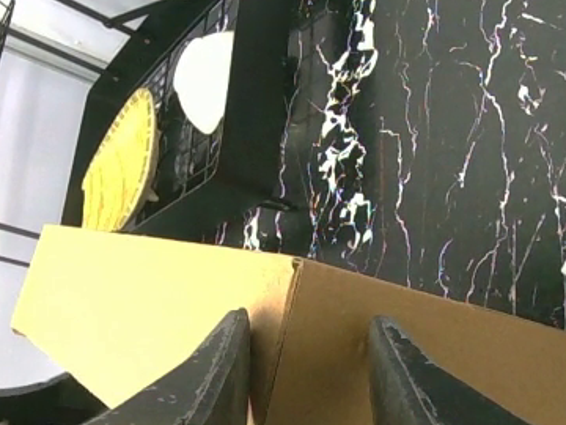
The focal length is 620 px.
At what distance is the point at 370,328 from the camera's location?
139 millimetres

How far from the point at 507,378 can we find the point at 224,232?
1.342 ft

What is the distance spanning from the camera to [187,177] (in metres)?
0.66

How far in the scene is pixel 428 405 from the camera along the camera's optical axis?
8.7cm

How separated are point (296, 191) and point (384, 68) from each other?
115 mm

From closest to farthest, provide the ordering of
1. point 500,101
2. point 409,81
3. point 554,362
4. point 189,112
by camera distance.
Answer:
point 554,362 → point 500,101 → point 409,81 → point 189,112

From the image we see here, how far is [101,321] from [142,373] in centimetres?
5.1

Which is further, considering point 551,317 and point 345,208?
point 345,208

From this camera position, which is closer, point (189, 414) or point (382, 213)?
point (189, 414)

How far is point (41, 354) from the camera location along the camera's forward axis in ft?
2.63

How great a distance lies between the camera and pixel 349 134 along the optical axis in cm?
44.8

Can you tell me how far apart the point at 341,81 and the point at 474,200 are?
0.18 metres

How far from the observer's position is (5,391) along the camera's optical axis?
15.50 inches

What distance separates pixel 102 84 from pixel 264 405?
2.500 ft

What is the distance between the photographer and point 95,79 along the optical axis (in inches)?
35.85

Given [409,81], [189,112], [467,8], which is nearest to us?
[467,8]

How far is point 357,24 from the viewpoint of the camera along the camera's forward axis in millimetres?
480

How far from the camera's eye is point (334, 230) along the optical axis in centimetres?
43.1

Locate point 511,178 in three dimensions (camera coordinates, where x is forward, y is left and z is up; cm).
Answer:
(31.7, -12.0, 1.8)

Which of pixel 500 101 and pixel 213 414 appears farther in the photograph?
pixel 500 101

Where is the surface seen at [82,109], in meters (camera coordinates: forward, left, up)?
(0.907, 0.286, 0.146)

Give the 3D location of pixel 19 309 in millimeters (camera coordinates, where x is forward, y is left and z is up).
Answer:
(350, 147, -54)
